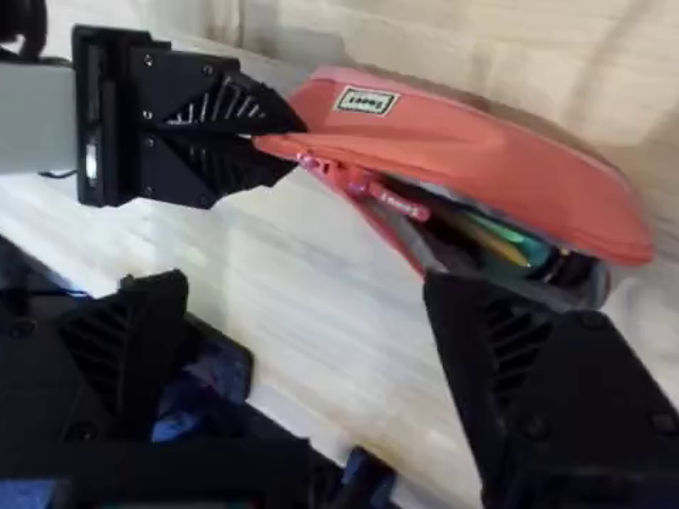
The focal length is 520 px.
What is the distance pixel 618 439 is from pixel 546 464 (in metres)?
0.02

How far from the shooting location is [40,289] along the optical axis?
2.11 metres

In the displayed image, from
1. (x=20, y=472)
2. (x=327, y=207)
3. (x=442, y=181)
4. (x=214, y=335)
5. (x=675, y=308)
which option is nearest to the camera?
(x=20, y=472)

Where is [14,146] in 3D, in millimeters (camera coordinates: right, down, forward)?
(-168, -56, 255)

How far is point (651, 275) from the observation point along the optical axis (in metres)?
0.31

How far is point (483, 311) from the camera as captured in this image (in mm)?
152

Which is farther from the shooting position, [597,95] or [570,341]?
[597,95]

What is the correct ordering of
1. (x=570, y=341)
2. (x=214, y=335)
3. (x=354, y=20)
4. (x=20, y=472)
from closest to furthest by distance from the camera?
(x=20, y=472), (x=570, y=341), (x=354, y=20), (x=214, y=335)

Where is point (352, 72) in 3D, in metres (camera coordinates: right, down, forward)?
(0.008, -0.118, 0.335)

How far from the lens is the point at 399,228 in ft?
0.92

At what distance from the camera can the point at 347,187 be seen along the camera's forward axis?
0.915 ft

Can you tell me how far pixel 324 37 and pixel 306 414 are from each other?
350 millimetres

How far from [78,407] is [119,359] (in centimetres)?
2.3

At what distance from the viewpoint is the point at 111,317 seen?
0.14 metres

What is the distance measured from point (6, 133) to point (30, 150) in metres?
0.01

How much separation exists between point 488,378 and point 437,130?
0.19 meters

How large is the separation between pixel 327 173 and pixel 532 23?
0.14 m

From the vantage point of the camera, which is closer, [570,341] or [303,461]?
[303,461]

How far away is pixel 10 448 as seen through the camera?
0.332 feet

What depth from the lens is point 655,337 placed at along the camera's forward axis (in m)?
0.32

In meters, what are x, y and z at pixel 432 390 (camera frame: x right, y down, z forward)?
(0.074, 0.110, 0.424)

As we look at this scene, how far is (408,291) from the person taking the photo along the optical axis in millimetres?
403

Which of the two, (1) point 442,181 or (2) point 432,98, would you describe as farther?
(2) point 432,98
